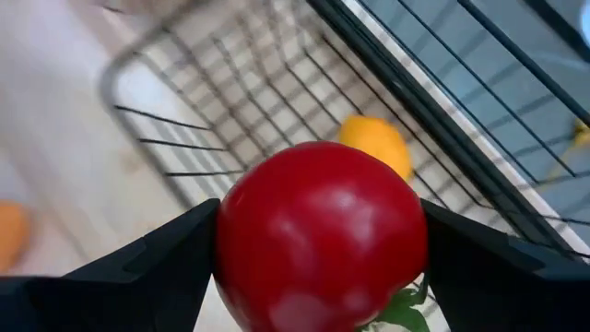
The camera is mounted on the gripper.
Question: Looking at the image, how far left or right of the fingertips is the red tomato at 321,236?
Answer: 3 millimeters to the left

Question: Find the depth of the red tomato at 321,236.
Answer: 73 millimeters

Question: Can you confirm the small yellow-orange fruit at 374,146 lies to the right of the end effector?
Answer: yes

Question: How much further along its pointing direction must the tool tip go to reach the level of the small yellow-orange fruit at 374,146?
Answer: 141 millimeters

